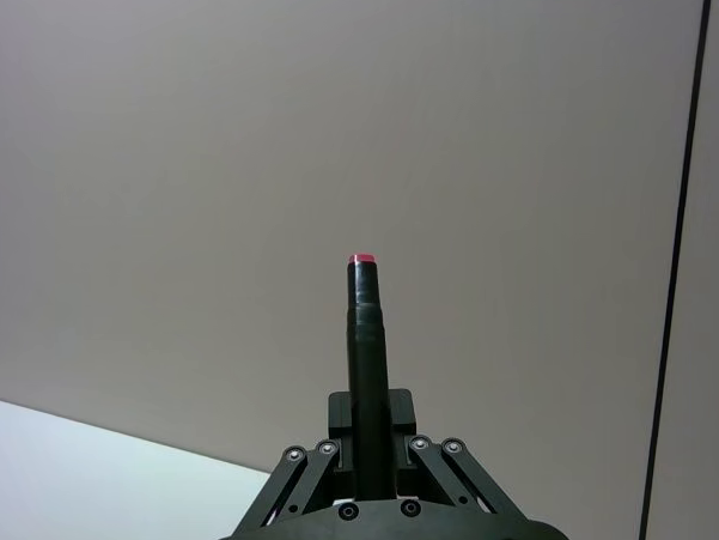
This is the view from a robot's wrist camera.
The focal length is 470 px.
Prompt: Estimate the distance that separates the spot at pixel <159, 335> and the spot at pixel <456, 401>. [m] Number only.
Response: 0.328

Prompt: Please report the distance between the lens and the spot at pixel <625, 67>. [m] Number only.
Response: 0.314

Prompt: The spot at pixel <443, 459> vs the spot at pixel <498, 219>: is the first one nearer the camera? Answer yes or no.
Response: Yes

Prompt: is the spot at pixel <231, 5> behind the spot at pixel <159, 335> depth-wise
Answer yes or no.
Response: No

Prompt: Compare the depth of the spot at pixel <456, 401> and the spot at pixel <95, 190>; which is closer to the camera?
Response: spot at pixel <456, 401>

